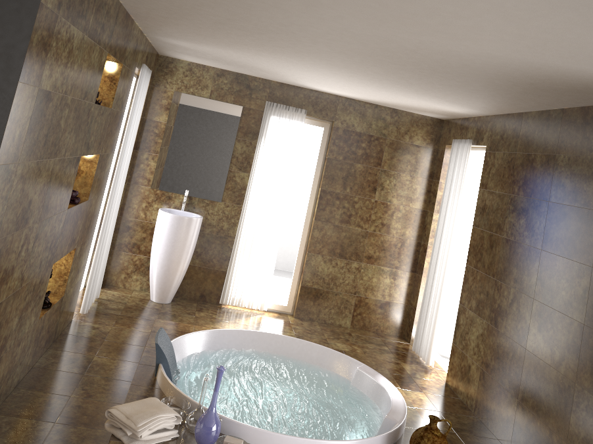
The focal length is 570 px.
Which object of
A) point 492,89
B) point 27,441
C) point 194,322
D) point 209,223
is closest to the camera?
point 27,441

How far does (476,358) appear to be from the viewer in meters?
5.10

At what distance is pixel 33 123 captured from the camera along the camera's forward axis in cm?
269

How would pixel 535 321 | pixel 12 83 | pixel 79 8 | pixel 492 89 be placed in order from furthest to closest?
pixel 535 321
pixel 492 89
pixel 79 8
pixel 12 83

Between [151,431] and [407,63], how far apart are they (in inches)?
103

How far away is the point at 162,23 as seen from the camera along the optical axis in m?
4.13

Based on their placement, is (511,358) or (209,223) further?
(209,223)

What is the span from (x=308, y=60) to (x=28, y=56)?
2.50 m

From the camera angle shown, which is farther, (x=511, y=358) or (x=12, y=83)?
(x=511, y=358)

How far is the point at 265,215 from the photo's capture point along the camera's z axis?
21.1ft

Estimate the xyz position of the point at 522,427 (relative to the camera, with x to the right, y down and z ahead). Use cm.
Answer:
(157, 138, 435)

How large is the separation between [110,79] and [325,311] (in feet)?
11.7

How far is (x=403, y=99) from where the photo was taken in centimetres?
555

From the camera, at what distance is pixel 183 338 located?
4.67 meters

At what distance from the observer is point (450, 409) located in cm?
501

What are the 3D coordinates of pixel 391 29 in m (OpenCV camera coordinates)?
(0.52, -1.02, 2.93)

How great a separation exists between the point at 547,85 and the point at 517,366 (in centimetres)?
212

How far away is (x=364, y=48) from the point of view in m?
3.56

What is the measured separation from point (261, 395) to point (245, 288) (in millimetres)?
2248

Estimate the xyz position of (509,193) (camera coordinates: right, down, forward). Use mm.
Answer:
(1808, -239, 4857)

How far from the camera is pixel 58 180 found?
11.3 feet

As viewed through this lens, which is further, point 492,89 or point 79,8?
point 492,89

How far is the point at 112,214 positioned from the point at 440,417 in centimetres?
324
